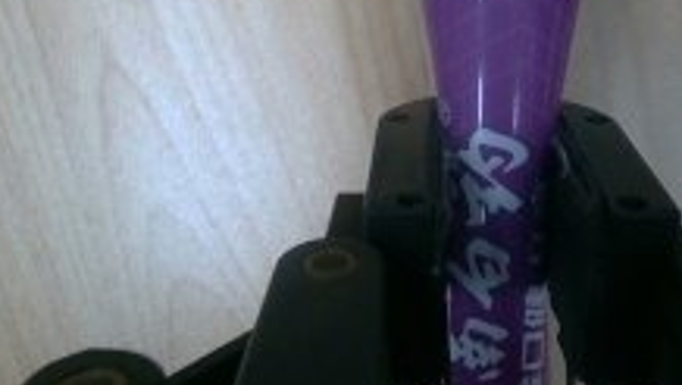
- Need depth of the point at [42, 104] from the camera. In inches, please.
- 5.5 inches
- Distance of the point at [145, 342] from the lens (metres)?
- 0.152 metres
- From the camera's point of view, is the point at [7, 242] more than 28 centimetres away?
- No
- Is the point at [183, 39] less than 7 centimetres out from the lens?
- No
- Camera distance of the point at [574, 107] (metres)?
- 0.096 metres
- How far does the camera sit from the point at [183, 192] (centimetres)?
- 14.2 centimetres
